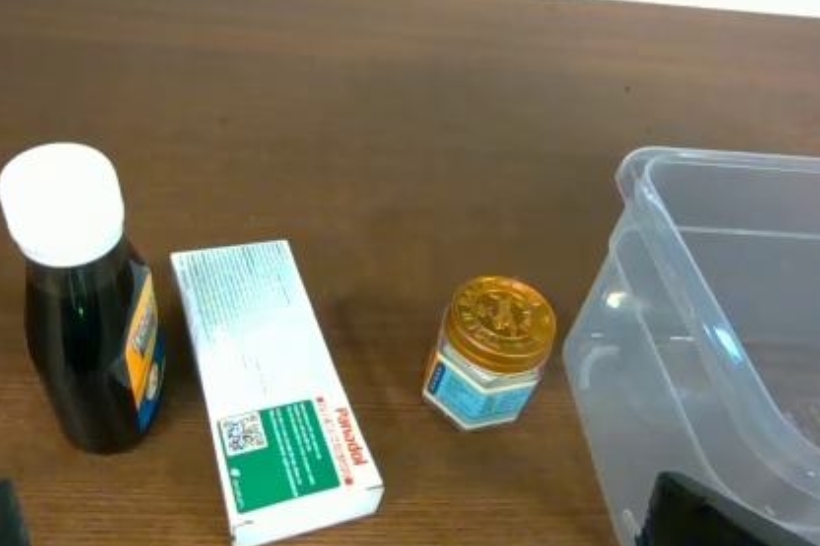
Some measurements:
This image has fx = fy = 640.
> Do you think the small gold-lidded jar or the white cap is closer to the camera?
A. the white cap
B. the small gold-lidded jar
A
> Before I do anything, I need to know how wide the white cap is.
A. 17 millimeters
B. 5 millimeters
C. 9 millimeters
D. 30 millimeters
D
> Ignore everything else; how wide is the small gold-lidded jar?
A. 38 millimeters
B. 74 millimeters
A
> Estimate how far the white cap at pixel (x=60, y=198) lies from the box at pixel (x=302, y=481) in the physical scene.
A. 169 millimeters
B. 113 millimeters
B
